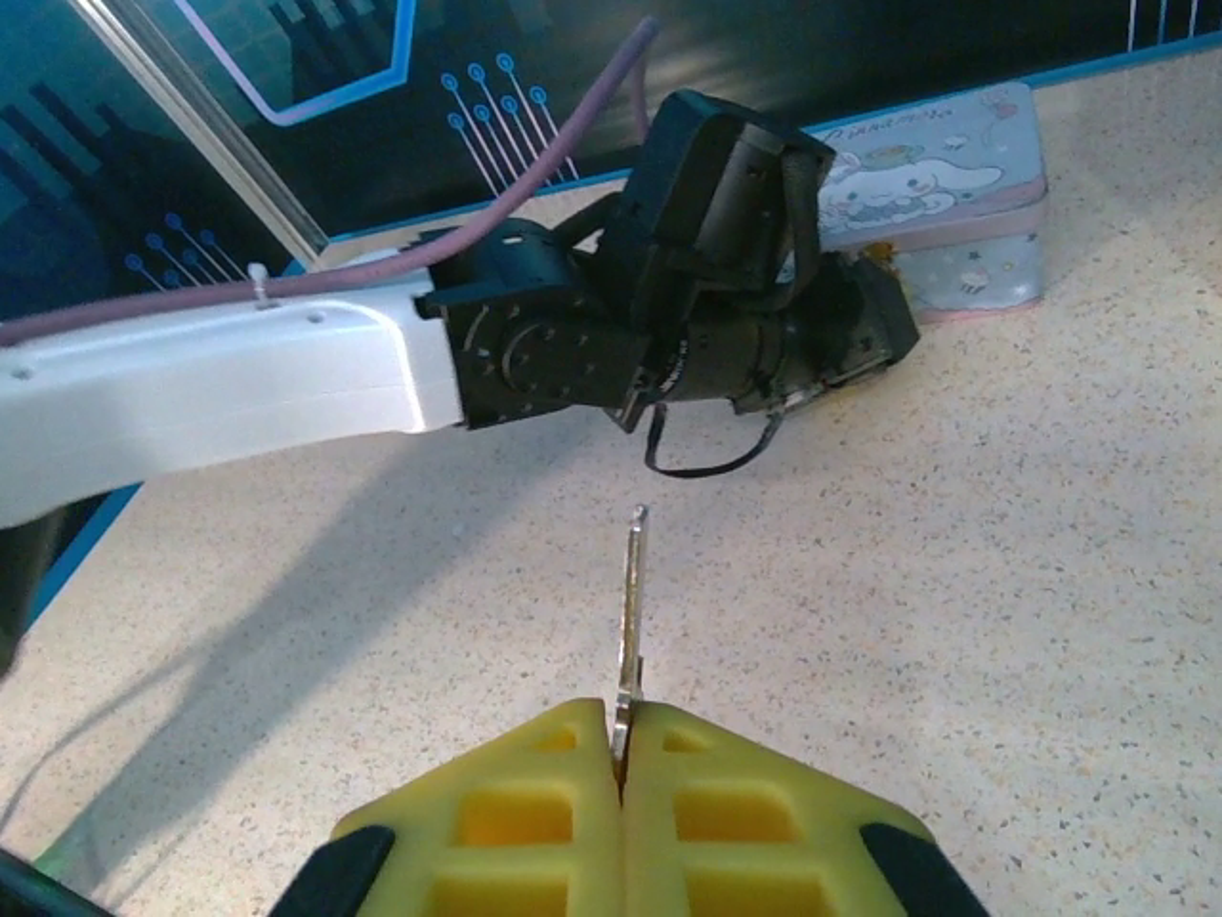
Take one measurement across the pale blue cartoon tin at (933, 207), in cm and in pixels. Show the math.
Physical size ≈ 14.0 cm
Edge pixels: (917, 105), (950, 316)
Size in pixels = √((950 − 917)² + (316 − 105)²) = 214 px
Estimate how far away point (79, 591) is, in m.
0.694
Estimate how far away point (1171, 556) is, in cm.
32.5
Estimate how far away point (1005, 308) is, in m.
0.447
